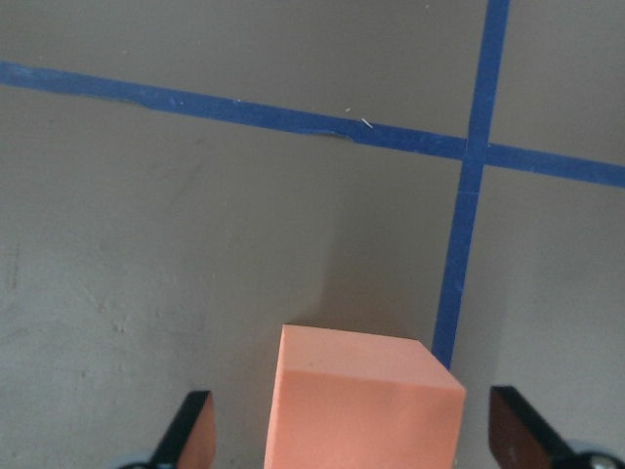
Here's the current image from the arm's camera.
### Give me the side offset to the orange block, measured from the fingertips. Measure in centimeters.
0.5 cm to the right.

